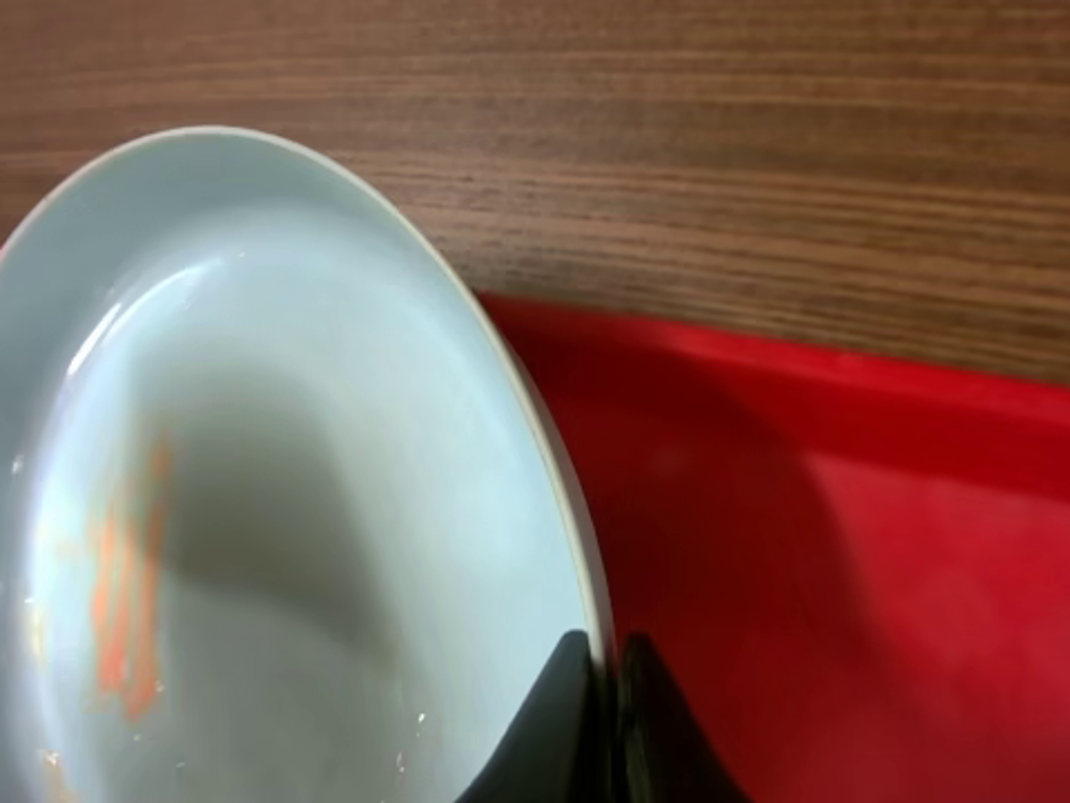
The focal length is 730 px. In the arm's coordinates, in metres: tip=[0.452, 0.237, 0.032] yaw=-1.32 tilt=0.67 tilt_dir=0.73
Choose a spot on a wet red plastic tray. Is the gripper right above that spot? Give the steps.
Wet red plastic tray: pixel (966, 576)
Spot straight below the gripper: (676, 624)
Gap right in the picture ≈ 0.047 m
Gap up in the picture ≈ 0.010 m
Picture right, in the arm's axes = (cos(yaw), sin(yaw)) = (cos(-1.32), sin(-1.32)) = (0.248, -0.969)
Picture up, in the arm's axes = (-sin(yaw), cos(yaw)) = (0.969, 0.248)
Move = gap right × picture right + gap up × picture up = 0.047 × (0.248, -0.969) + 0.010 × (0.969, 0.248) = (0.021, -0.043) m
New position = tip + move = (0.452, 0.237) + (0.021, -0.043) = (0.473, 0.194) m
Distance to move = √(0.021² + (-0.043)²) = 0.048 m
Lined up (within 0.02 m)? 0.048 ≥ 0.02, so no
